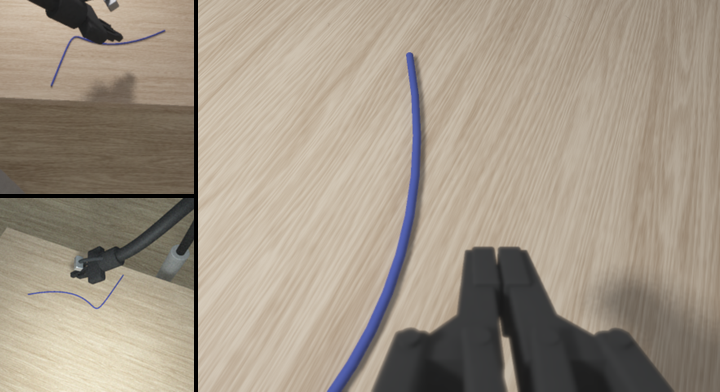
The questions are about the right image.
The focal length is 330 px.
Question: Out of the surface at x=562, y=112 and the surface at x=700, y=10, which is closer in?
Answer: The surface at x=562, y=112.

Question: What's the front-to-back distance from the surface at x=290, y=317 to the surface at x=577, y=88, relative to the camera? No need to be exact.
Answer: About 9 centimetres.

Question: Would you say the surface at x=572, y=244 is behind the surface at x=213, y=87, depth-wise, from the camera's view? Reply YES or NO.
Answer: NO.

Question: How far away from the viewer does the surface at x=667, y=110 sit? No need to be exact.
Answer: About 26 centimetres.

Question: How much is the distance from the surface at x=577, y=88 to the surface at x=290, y=317? No need to be exact.
Answer: About 26 centimetres.

